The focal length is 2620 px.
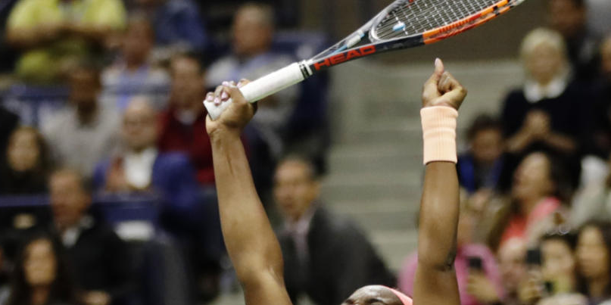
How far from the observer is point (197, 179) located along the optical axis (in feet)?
49.1

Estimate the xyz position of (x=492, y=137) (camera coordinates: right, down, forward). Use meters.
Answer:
(1.04, -0.08, 14.63)

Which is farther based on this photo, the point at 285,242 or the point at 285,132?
the point at 285,132

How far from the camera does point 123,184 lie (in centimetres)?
1461

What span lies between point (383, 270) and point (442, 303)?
6359mm

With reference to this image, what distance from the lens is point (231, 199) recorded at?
6.20 m

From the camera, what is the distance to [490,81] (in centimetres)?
1820

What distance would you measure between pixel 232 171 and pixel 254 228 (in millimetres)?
157

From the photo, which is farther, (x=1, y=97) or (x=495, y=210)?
(x=1, y=97)

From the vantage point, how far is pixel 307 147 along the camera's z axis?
16750 millimetres

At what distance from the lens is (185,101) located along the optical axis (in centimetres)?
1524

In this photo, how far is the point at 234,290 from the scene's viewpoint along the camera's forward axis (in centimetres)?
1506

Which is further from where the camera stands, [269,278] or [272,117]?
[272,117]

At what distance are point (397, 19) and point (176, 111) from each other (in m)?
8.54

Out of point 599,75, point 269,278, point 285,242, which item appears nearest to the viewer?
point 269,278

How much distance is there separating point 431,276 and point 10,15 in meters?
13.2

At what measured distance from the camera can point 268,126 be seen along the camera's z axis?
15.7 metres

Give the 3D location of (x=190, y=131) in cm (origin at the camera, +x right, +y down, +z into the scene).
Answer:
(-67, -12, 1516)

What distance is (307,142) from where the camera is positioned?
55.0 feet

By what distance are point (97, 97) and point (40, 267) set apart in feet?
10.6

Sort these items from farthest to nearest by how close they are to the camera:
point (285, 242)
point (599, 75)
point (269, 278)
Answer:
point (599, 75) → point (285, 242) → point (269, 278)

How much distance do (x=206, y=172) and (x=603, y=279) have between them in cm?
443

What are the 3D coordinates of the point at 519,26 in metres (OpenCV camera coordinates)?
(1.66, -0.98, 20.33)
